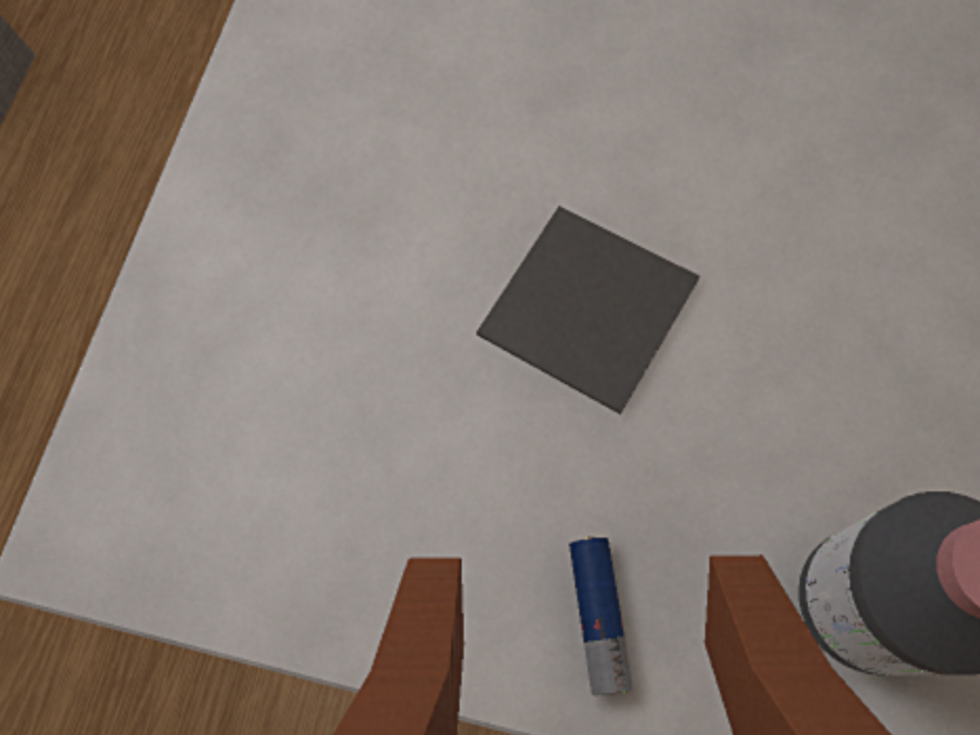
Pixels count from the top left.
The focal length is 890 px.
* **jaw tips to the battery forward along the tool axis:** 8.3 inches
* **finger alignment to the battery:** 1.1 inches to the right, 6.2 inches down
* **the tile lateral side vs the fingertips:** Right
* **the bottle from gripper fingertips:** 8.0 inches
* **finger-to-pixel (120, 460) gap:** 14.7 inches
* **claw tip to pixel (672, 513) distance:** 11.5 inches
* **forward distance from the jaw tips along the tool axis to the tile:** 12.5 inches
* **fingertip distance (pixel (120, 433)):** 14.9 inches
